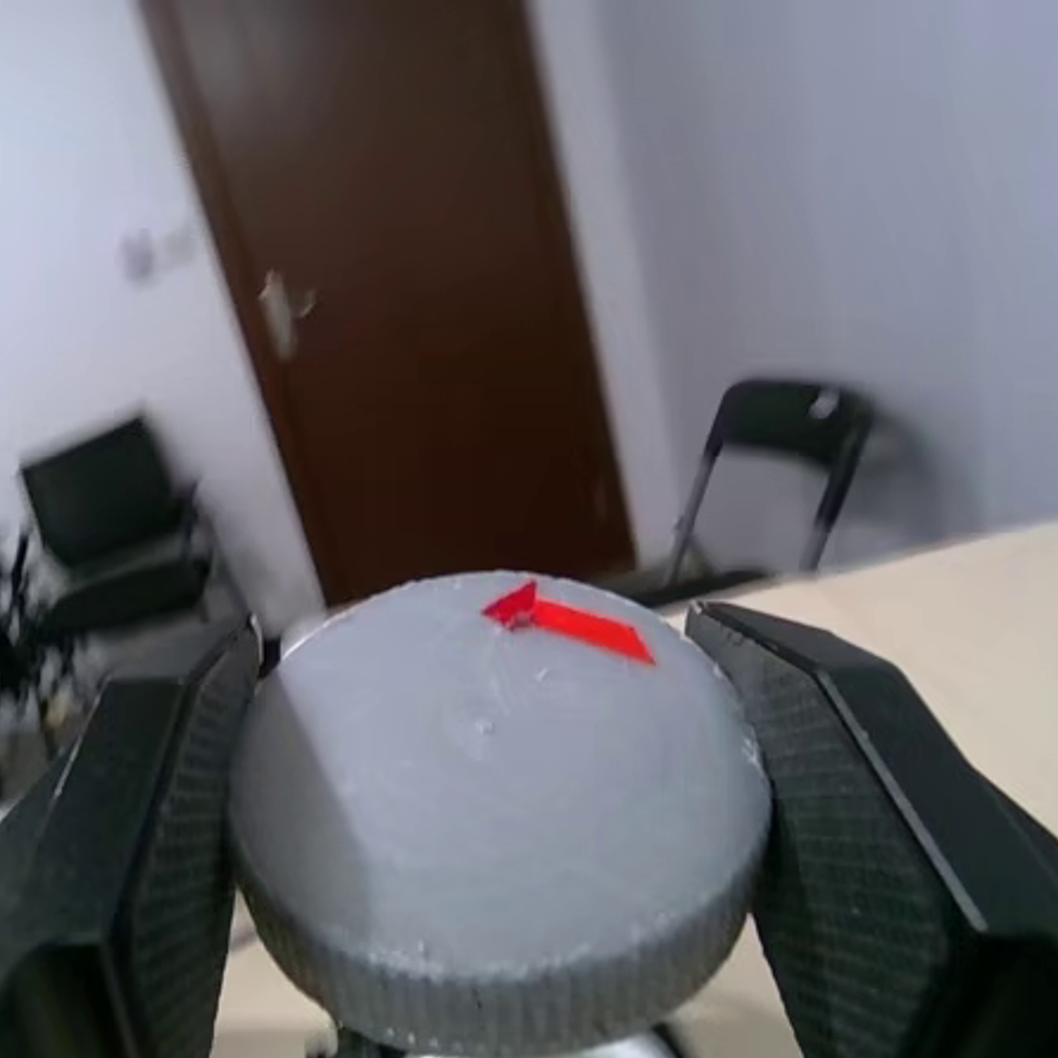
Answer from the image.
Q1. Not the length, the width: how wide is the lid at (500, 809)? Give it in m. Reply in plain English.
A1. About 0.046 metres across.

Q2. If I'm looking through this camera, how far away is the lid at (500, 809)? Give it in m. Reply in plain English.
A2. That's 0.076 metres.

